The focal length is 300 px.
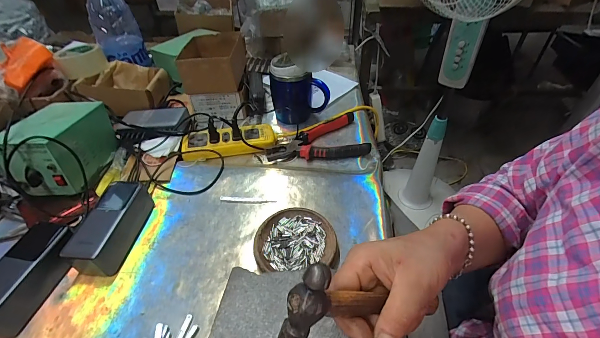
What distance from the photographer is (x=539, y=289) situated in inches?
9.22

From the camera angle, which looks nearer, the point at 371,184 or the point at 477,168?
the point at 371,184

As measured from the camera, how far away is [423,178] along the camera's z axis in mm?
994

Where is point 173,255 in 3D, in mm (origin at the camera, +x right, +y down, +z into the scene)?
(-177, 121, 423)

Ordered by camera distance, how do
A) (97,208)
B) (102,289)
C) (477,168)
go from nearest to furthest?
(102,289)
(97,208)
(477,168)

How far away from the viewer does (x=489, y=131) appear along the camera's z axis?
4.480 feet

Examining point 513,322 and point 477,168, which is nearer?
point 513,322

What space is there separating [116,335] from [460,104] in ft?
4.610

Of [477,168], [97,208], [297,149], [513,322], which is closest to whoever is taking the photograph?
[513,322]

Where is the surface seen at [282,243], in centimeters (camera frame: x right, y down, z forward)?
(-2.4, 10.5, 42.5)

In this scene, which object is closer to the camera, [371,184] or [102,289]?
[102,289]

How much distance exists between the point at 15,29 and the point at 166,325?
940mm

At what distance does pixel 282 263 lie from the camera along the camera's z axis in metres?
0.401

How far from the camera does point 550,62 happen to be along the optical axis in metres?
1.491

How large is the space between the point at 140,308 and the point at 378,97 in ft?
3.067

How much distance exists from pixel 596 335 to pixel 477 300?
0.258 metres

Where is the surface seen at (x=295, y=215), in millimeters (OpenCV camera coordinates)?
(-7, 70, 450)

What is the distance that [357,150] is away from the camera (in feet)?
1.876

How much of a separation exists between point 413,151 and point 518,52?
3.562 feet

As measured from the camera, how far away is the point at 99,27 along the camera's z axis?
67.2 cm

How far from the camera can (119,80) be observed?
0.681 meters

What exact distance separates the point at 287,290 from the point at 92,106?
46.4cm

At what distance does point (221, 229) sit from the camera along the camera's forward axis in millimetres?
452
